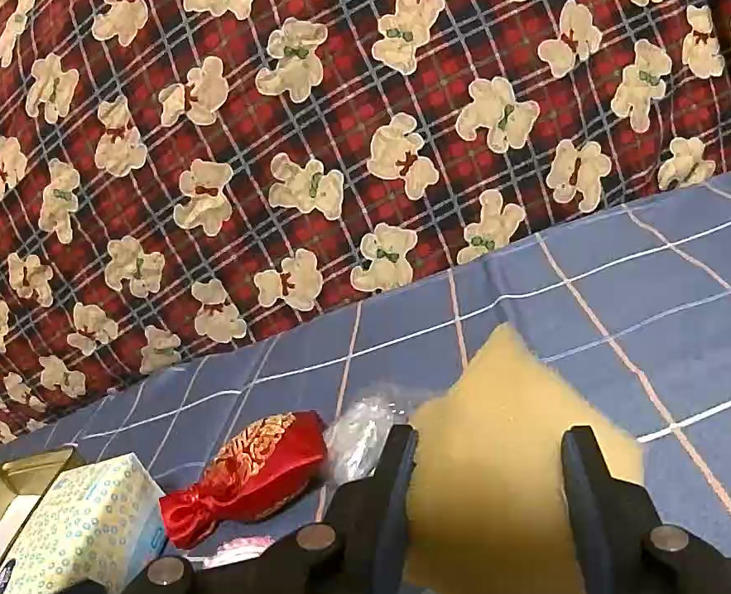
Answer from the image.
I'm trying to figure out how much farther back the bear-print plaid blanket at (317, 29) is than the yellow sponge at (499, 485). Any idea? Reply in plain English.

Approximately 30.9 cm.

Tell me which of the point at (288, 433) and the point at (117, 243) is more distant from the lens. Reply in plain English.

The point at (117, 243), by depth.

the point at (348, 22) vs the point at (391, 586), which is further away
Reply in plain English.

Probably the point at (348, 22).

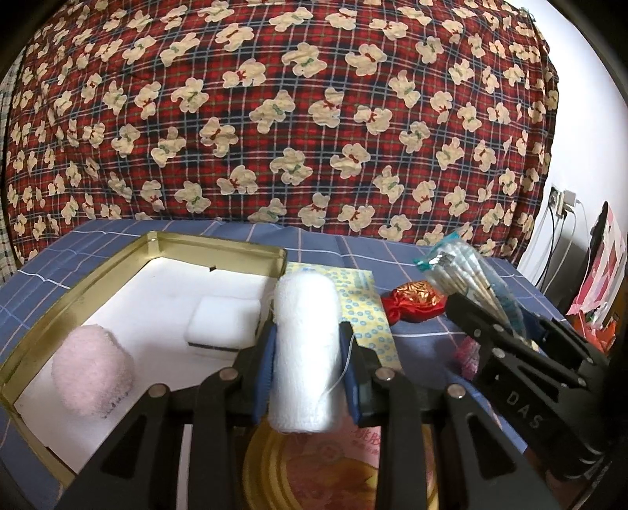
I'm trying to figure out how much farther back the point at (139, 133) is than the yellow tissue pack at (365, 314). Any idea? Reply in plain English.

Approximately 14.5 cm.

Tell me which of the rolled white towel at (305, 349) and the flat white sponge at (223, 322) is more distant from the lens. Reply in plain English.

The flat white sponge, by depth.

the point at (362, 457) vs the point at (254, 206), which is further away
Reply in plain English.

Probably the point at (254, 206).

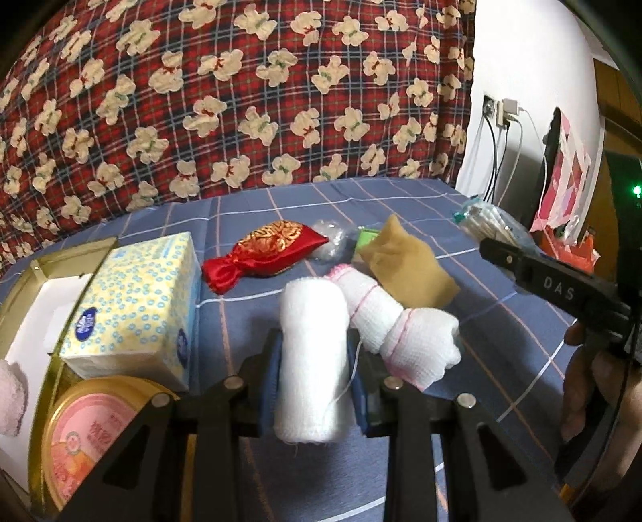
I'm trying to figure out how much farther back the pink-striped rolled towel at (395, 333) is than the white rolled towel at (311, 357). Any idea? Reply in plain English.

Approximately 3.6 cm.

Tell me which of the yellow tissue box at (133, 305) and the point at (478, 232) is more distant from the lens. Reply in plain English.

The point at (478, 232), by depth.

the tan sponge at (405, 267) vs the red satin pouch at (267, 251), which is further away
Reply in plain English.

Probably the red satin pouch.

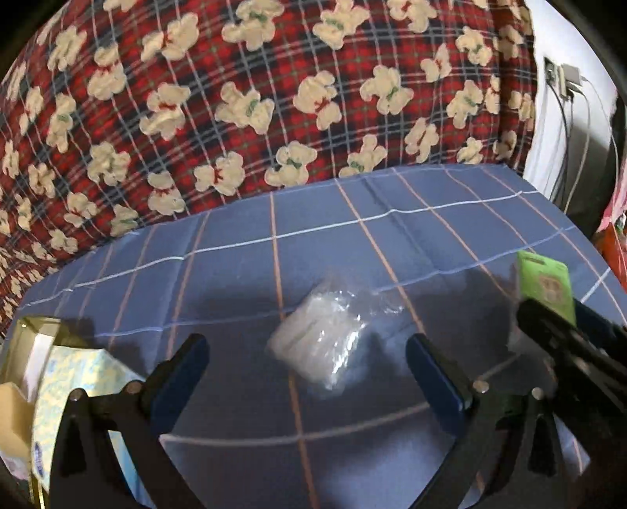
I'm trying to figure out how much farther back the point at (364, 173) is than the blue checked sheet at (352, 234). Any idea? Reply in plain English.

Approximately 8.7 cm.

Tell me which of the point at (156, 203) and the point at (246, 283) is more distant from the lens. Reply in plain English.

The point at (156, 203), by depth.

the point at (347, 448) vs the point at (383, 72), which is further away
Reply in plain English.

Probably the point at (383, 72).

